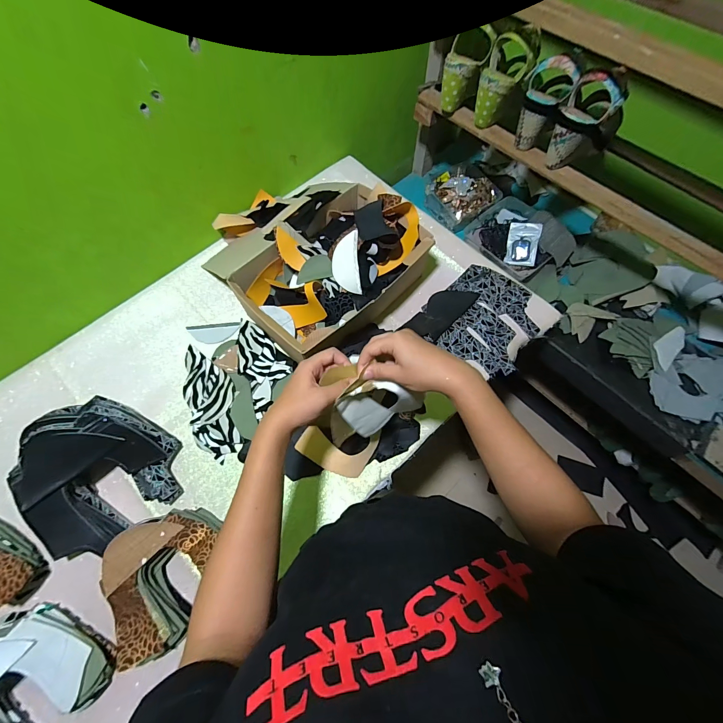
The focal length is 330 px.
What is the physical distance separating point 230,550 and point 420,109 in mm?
898

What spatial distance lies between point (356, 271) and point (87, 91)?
0.422 metres

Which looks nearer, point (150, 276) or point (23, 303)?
point (23, 303)

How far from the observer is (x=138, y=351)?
619 millimetres

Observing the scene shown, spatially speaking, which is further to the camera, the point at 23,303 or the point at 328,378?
the point at 23,303

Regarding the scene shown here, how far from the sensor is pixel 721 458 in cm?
64.8

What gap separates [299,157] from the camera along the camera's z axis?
2.333ft

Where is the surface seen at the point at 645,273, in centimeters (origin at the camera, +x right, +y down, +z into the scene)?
(64.6, -20.1, 74.5)

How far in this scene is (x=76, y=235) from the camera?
0.536 m

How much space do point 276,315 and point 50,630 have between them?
0.522 meters

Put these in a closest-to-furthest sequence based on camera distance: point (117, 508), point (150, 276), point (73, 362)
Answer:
point (117, 508) < point (73, 362) < point (150, 276)

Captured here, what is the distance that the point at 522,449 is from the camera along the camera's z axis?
1.096ft

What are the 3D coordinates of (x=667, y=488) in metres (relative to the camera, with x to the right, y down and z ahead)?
(0.892, 0.372, 0.957)

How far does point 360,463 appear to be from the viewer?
535mm

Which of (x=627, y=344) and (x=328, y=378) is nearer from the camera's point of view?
(x=328, y=378)

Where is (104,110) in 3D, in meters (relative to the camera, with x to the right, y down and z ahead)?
(-0.351, -0.343, 0.448)

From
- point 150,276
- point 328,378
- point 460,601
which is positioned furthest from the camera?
point 150,276

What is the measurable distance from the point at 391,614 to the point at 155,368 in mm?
598

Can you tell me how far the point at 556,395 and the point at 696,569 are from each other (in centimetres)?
73.2

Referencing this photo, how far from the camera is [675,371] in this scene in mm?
702

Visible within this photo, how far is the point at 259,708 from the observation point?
154 mm

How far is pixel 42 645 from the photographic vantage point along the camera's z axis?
1.341ft
